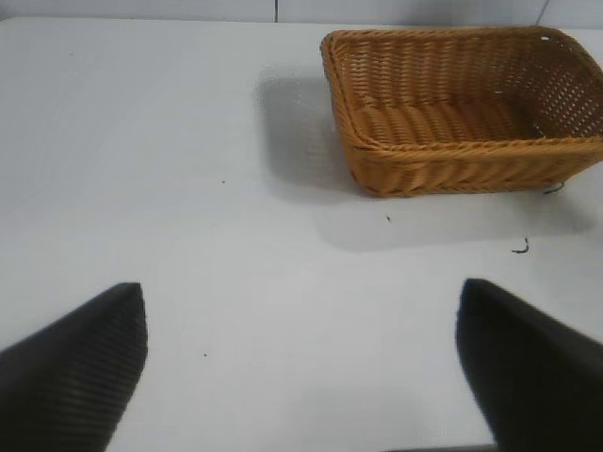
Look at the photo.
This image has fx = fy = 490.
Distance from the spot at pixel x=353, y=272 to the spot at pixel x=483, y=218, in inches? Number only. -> 5.7
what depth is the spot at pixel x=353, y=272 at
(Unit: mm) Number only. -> 423
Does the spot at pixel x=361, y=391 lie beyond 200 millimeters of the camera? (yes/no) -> Yes.
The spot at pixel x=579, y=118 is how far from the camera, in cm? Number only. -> 49.0
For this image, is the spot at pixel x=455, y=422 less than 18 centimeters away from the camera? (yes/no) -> No.
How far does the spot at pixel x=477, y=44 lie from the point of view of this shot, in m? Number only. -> 0.530
